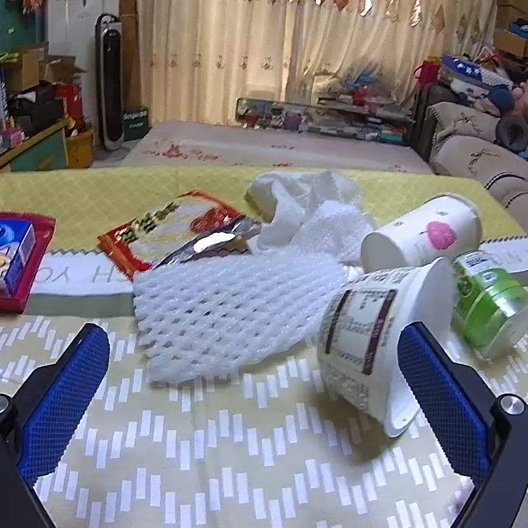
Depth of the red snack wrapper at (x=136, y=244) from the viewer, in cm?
Estimated at 27.5 centimetres.

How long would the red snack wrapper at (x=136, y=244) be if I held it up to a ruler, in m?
0.103 metres.

